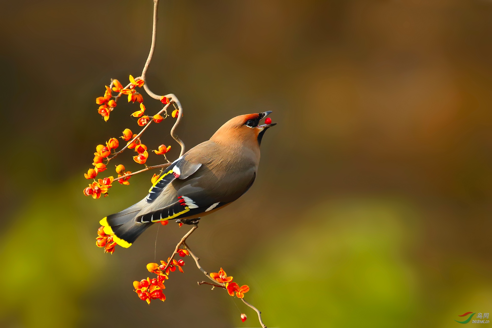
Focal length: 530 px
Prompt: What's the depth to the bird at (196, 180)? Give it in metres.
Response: About 0.467 m from the camera.

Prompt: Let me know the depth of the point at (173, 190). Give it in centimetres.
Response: The depth is 46.4 cm.

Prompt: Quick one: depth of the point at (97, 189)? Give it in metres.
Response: 0.441 m or so.

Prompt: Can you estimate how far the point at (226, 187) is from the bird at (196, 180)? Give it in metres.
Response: About 0.027 m.

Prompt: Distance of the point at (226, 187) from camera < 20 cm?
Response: no

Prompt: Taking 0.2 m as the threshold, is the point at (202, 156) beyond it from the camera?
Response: yes

